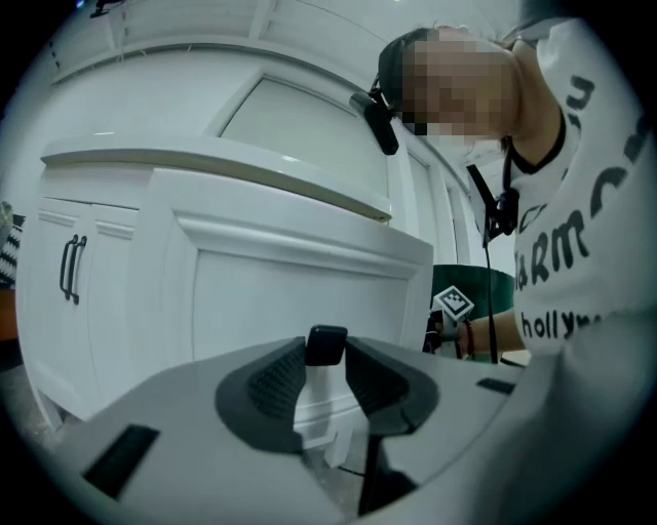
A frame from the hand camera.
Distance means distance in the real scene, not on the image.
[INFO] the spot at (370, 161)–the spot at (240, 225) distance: 166.8 centimetres
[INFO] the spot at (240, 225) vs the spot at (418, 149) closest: the spot at (240, 225)
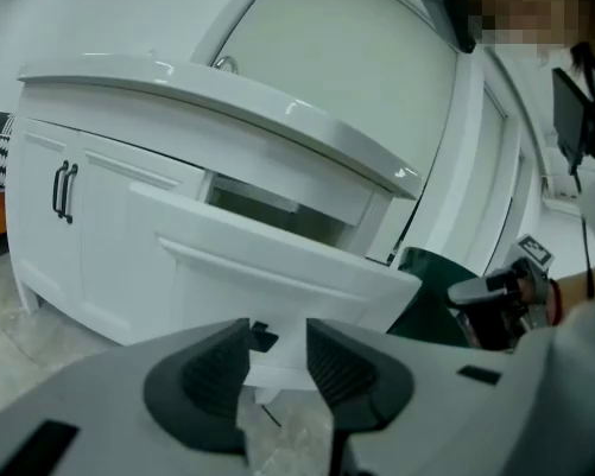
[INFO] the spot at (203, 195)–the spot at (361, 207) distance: 28.5 centimetres
